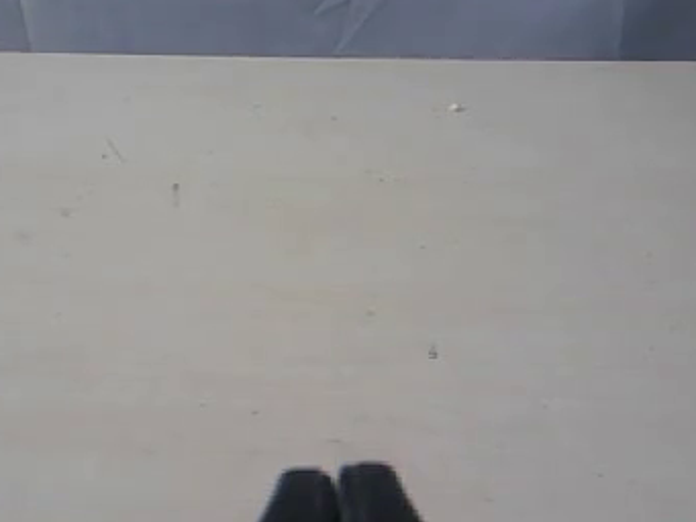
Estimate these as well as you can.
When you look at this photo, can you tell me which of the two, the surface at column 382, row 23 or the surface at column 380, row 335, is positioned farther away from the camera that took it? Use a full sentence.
When the surface at column 382, row 23 and the surface at column 380, row 335 are compared by camera distance, the farther is the surface at column 382, row 23.
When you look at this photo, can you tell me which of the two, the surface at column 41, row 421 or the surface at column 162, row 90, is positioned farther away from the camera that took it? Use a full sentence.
When the surface at column 41, row 421 and the surface at column 162, row 90 are compared by camera distance, the farther is the surface at column 162, row 90.
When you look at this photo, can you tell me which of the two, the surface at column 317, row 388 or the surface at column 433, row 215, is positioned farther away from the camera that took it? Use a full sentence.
When the surface at column 317, row 388 and the surface at column 433, row 215 are compared by camera distance, the farther is the surface at column 433, row 215.
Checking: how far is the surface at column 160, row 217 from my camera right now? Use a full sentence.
The surface at column 160, row 217 sits 51.6 centimetres from the camera.
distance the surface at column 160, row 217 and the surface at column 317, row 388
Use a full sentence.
The vector from the surface at column 160, row 217 to the surface at column 317, row 388 has a length of 15.6 centimetres.
